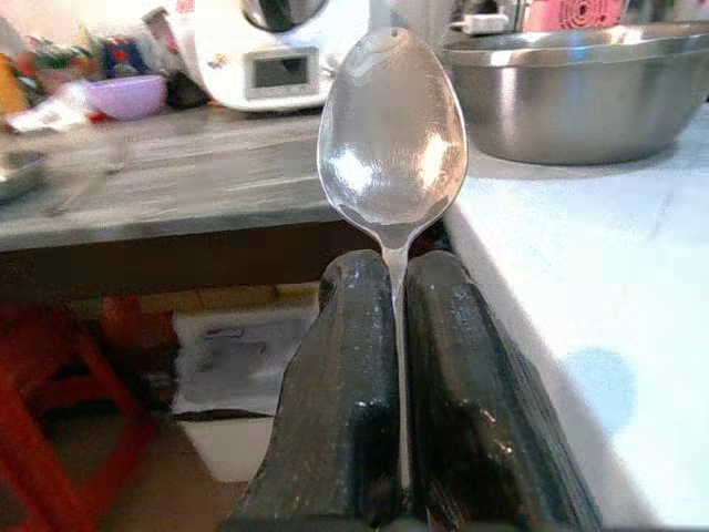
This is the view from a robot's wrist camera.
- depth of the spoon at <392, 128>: 125 mm
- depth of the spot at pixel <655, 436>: 150 mm
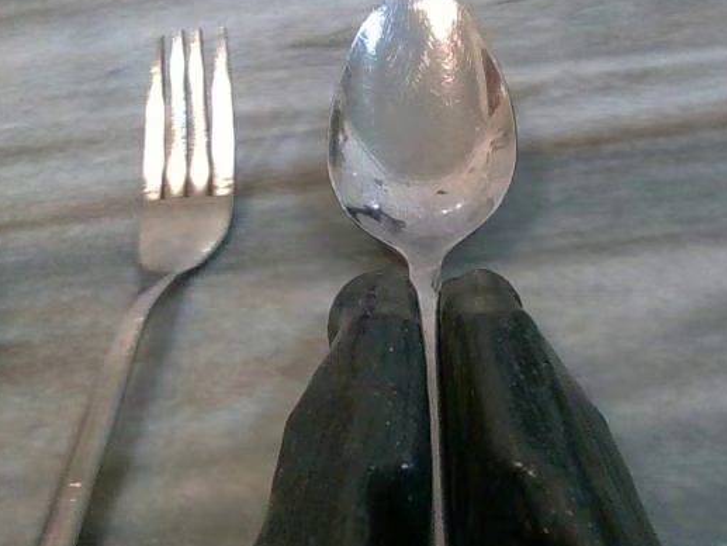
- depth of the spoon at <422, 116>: 124 mm
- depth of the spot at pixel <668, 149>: 132 mm
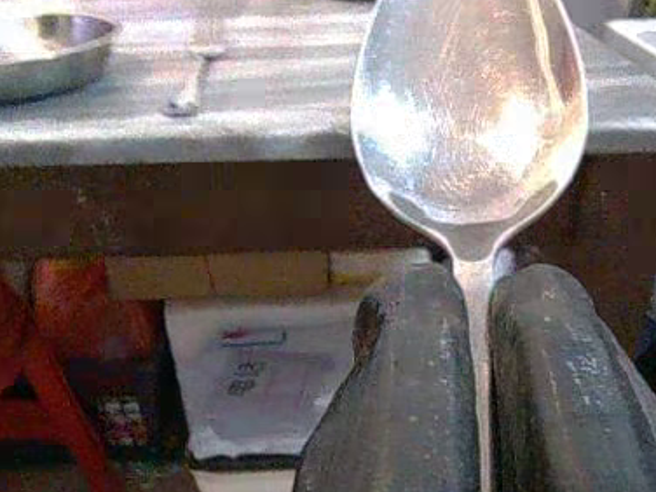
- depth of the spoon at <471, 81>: 124 mm
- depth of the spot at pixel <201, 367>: 971 mm
